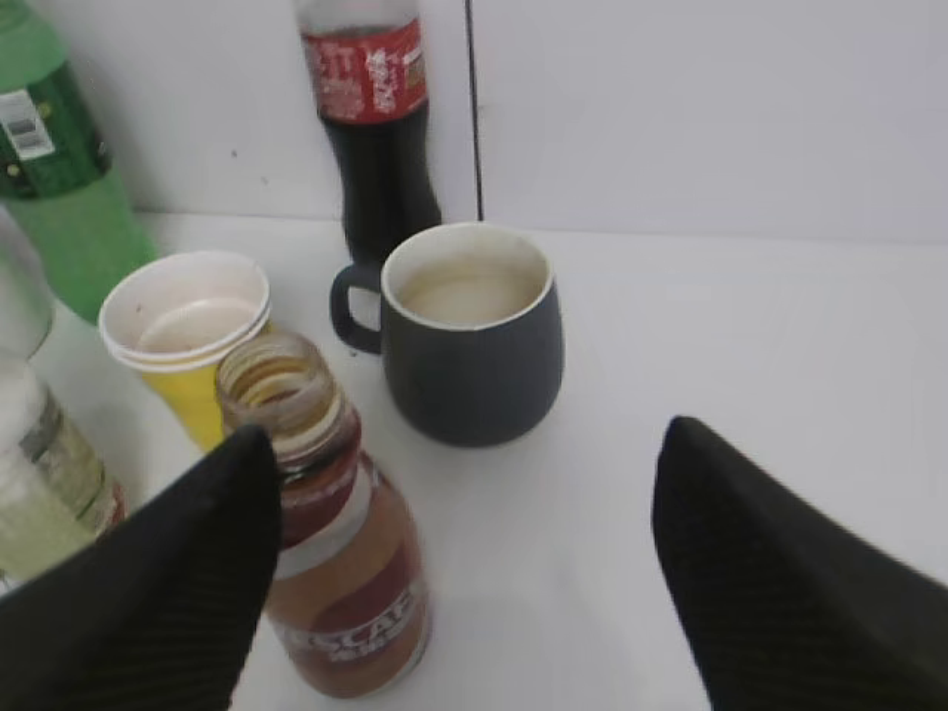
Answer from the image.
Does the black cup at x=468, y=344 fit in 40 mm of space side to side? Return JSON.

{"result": false}

